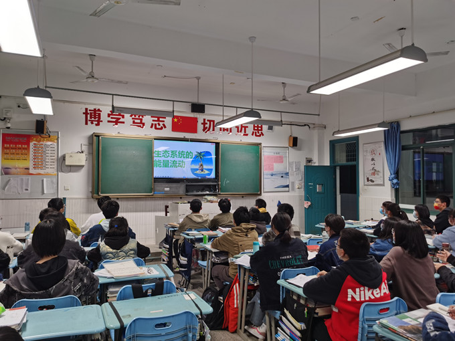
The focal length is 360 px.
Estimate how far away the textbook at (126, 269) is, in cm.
310.9
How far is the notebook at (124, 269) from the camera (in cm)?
310.9
